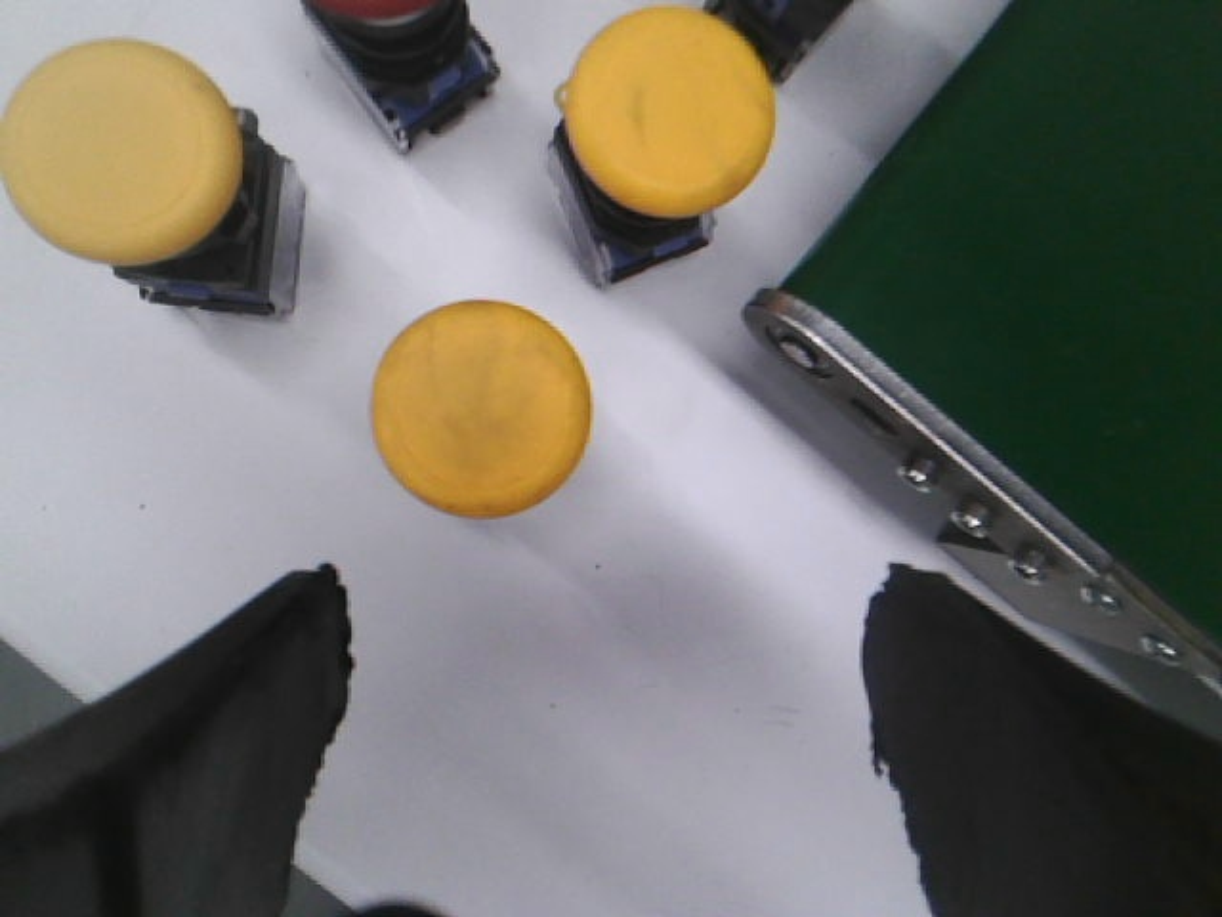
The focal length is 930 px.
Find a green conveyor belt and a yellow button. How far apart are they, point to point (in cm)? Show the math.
Green conveyor belt: at (1032, 251), depth: about 17.8 cm
Yellow button: at (482, 405), depth: about 16.0 cm
Offset in the image plane: about 10.6 cm
Depth offset = 17.8 - 16.0 = 1.8 cm
Total distance = sqrt(offset in the image plane^2 + depth offset^2) = sqrt(10.6^2 + 1.8^2) = 10.8 cm
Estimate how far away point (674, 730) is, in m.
0.236
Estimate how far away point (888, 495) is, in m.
0.245
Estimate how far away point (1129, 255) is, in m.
0.181
